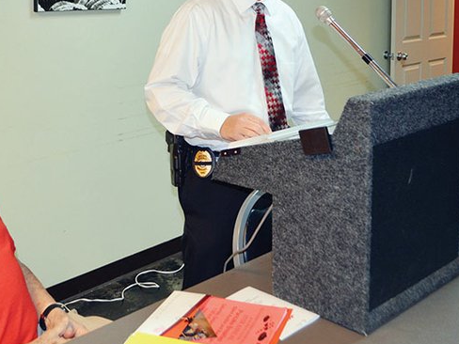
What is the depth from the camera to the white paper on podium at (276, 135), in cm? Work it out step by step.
Opposite edges: (228, 143), (336, 126)
Real size across the line of sight: about 19.9 cm
Size in the image = sqrt((336 - 228)^2 + (143 - 126)^2) = 109 px
Focal length: about 680 px
Distance from the camera = focal length * real size / size in the image = 680 * 19.9 / 109 = 124.1 cm
